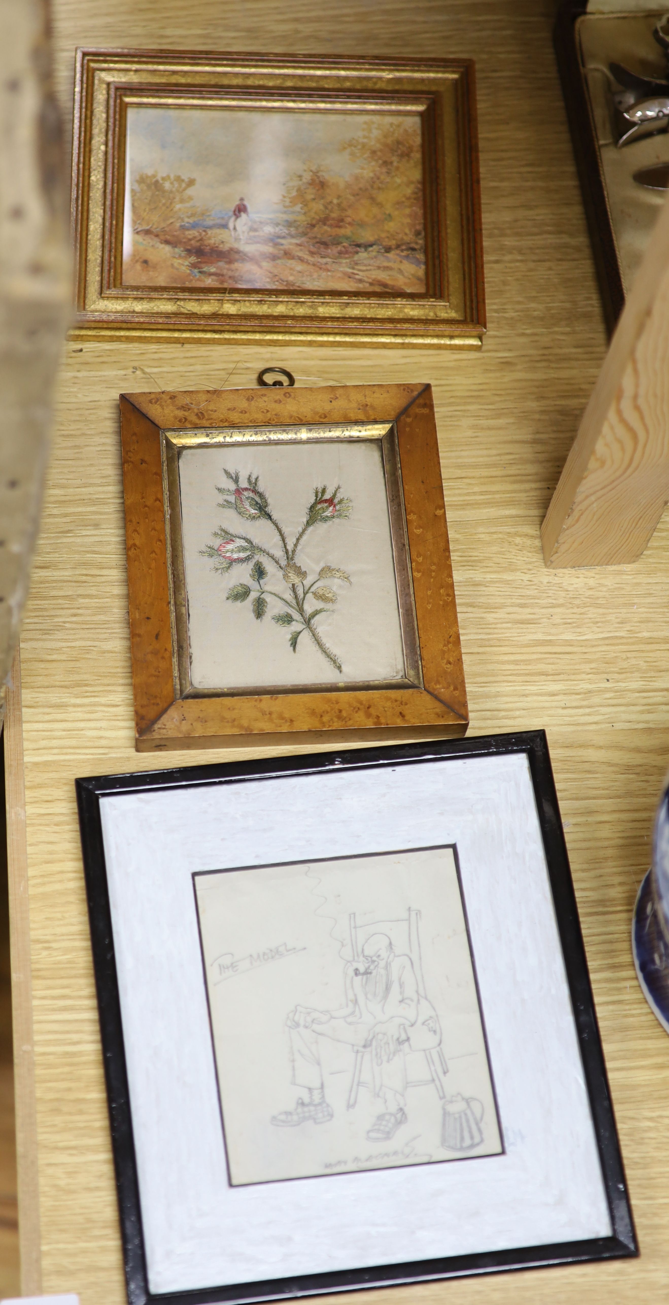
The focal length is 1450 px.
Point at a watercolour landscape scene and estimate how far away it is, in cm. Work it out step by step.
Location: (274, 200)
Edges: (125, 195), (423, 208)
Size in pixels = √((423 - 125)² + (208 - 195)²) = 298 px
Actual size ≈ 18.0 cm
Distance from the camera = focal length · actual size / size in pixels = 1450 · 18.0 / 298 = 87.6 cm
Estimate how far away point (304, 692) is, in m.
0.768
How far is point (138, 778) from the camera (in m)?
0.754
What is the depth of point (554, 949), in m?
0.742
